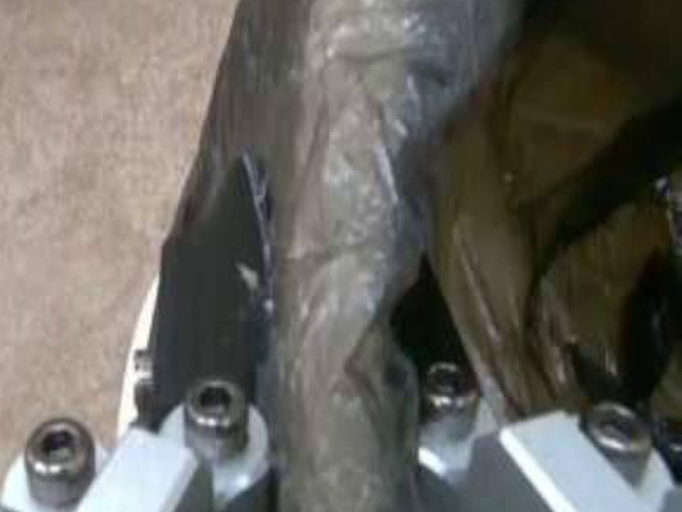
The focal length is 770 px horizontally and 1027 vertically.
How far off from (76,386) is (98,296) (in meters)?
0.07

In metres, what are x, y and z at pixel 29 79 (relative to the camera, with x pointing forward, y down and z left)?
(0.744, -0.133, 0.314)

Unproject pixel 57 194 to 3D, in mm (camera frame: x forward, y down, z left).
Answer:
(670, -40, 255)

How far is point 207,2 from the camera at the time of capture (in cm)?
83.6

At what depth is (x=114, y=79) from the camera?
75.7 cm

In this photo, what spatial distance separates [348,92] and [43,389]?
1.732 ft

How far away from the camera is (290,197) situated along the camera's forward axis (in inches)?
4.06

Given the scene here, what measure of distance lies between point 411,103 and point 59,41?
75.6 cm

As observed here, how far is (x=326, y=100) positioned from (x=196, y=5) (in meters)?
0.77

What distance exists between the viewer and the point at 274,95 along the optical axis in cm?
11.8

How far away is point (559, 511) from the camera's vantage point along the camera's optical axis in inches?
3.28

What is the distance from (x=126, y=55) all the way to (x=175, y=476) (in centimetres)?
74.1

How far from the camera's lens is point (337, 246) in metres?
0.10

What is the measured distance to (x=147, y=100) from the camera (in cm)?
74.5

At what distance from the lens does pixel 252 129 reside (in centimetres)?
12.7

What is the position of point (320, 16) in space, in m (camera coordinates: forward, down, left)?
(0.108, -0.025, 0.003)

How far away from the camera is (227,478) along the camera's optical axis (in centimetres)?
9.6
